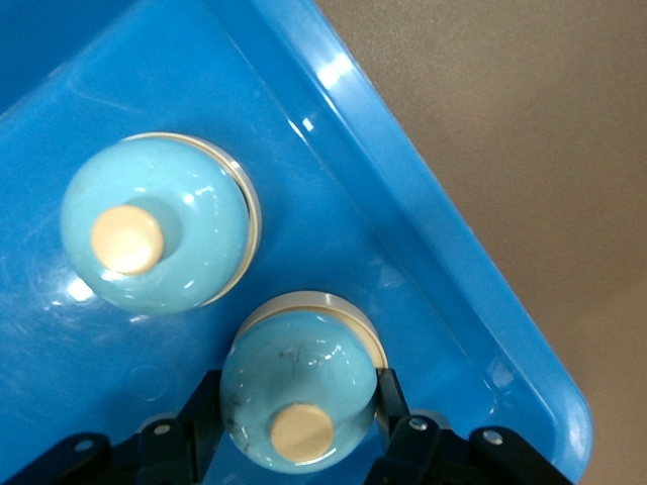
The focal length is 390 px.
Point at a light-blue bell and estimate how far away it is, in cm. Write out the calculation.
Location: (300, 397)
Opposite edges: (220, 392), (374, 392)
Apparent span = 374 - 220 = 154 px
Real span ~ 5.2 cm
Depth = focal length * real span / apparent span = 390 * 5.2 / 154 = 13.2 cm
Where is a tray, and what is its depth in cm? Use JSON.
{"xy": [456, 293], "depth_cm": 13.4}
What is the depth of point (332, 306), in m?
0.145
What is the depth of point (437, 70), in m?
0.147
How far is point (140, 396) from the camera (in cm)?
16.4
